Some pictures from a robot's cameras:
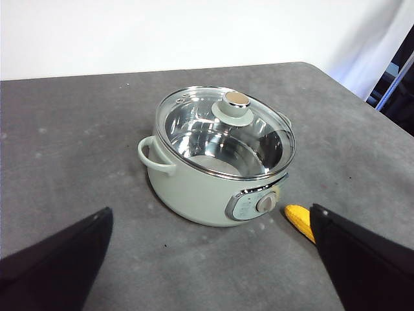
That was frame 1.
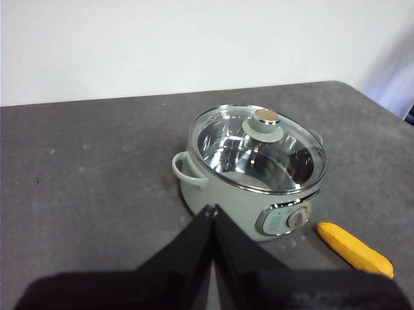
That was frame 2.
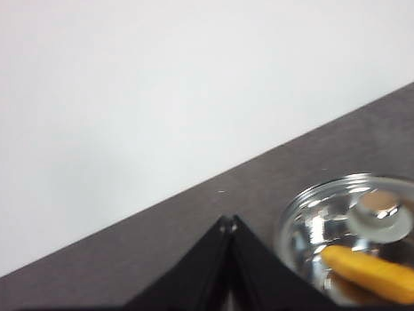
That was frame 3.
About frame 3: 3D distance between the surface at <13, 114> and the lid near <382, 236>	22.1 inches
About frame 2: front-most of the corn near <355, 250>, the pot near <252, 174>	the corn
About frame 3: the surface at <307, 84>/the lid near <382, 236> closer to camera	the lid near <382, 236>
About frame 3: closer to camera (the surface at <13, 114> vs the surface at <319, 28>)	the surface at <13, 114>
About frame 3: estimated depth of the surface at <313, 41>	33.4 inches
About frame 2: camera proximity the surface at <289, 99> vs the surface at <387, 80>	the surface at <289, 99>
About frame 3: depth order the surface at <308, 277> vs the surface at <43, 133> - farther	the surface at <43, 133>
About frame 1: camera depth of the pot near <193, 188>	16.9 inches
